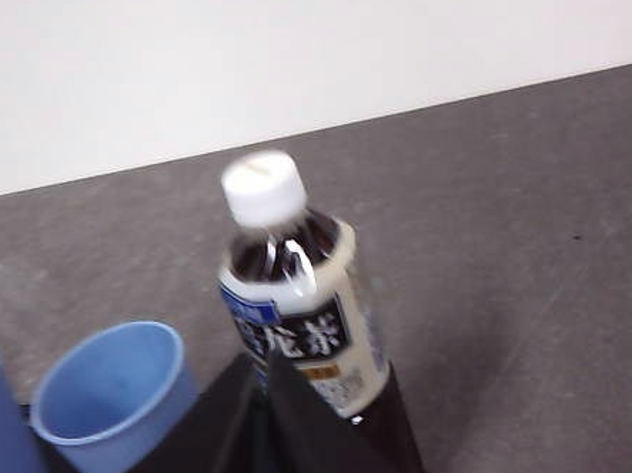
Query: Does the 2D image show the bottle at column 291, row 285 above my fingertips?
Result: yes
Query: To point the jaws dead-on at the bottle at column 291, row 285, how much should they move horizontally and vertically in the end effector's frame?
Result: right: 1.3 cm, down: 4.2 cm
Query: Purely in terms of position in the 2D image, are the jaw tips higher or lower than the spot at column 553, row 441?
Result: higher
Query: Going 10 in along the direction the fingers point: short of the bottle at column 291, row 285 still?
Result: no
